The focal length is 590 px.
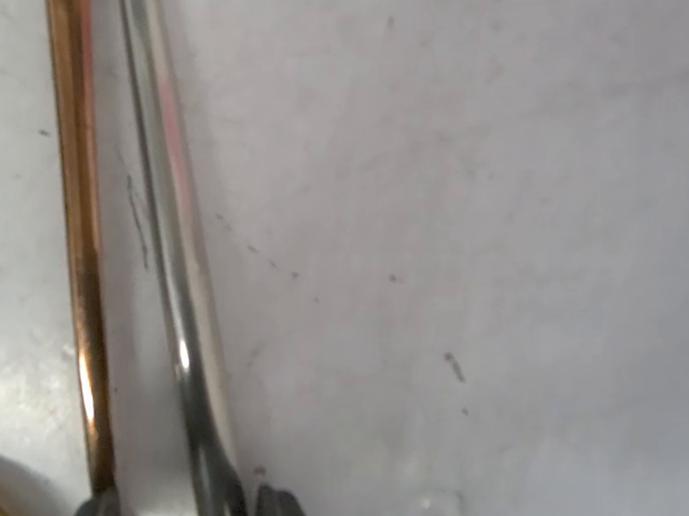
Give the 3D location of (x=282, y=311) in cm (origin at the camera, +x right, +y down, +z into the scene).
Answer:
(-1.0, 0.7, 9.0)

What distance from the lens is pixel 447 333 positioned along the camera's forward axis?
9.5 cm

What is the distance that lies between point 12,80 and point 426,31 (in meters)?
0.057

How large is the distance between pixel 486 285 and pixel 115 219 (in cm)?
5.4

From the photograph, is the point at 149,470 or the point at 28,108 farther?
the point at 149,470

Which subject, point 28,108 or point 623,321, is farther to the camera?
point 623,321

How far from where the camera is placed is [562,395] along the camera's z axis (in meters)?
0.101

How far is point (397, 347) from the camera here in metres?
0.095

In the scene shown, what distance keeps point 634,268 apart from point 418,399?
34mm

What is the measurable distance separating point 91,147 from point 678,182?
0.080 m

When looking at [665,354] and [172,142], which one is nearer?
[172,142]

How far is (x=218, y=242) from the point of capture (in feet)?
0.278

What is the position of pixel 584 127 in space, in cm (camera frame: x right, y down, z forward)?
(3.0, -1.7, 8.8)

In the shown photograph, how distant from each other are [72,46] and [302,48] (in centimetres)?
3.2

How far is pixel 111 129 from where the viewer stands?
77 millimetres

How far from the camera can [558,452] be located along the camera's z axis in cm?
10.4

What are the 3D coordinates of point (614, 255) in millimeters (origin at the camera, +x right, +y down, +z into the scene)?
(35, -1, 94)

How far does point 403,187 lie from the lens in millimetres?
86

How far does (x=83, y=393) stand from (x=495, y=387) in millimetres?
63

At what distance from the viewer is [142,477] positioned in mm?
95

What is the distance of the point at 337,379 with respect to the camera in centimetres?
9.5
